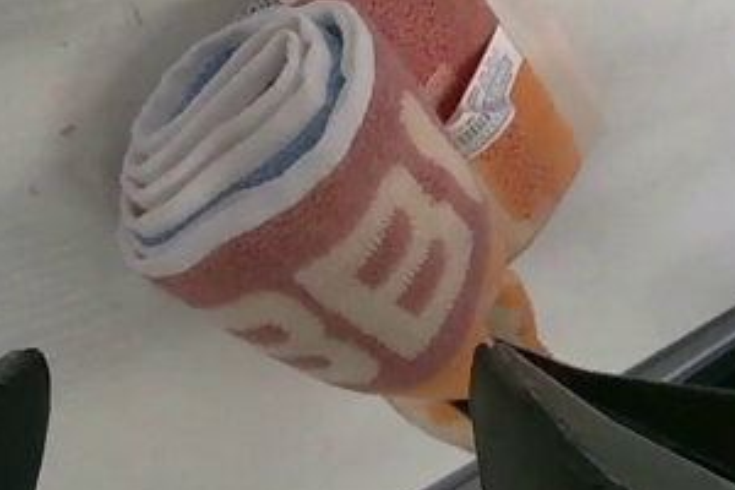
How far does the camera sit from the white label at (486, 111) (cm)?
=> Approximately 25.0 centimeters
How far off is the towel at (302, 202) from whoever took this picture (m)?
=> Approximately 0.180 meters
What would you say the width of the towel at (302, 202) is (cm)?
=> Approximately 9.2 centimeters
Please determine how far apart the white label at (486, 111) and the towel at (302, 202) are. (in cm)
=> Approximately 8.8 centimeters
